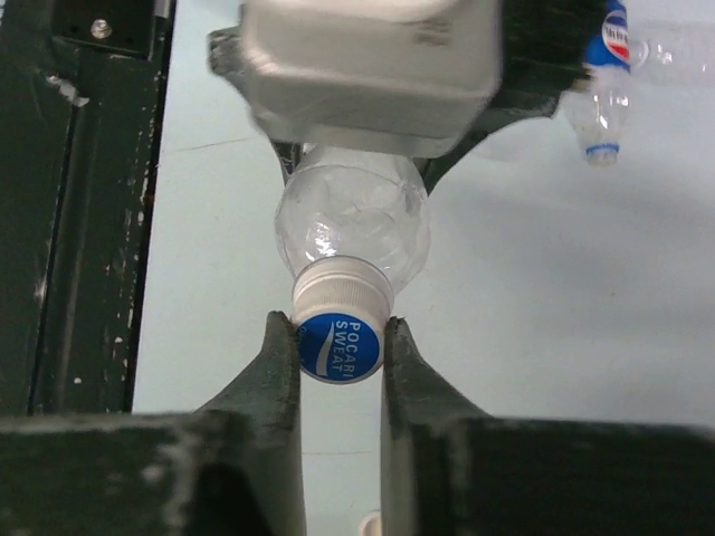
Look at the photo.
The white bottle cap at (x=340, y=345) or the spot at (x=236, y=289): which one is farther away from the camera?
The spot at (x=236, y=289).
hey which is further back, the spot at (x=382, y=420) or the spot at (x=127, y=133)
The spot at (x=127, y=133).
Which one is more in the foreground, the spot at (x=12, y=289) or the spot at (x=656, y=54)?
The spot at (x=12, y=289).
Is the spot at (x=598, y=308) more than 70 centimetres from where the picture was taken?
Nope.
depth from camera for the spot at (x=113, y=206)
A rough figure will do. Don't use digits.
Thirty-seven centimetres.
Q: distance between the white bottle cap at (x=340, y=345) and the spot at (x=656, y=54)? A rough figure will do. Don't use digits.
Sixty-three centimetres.
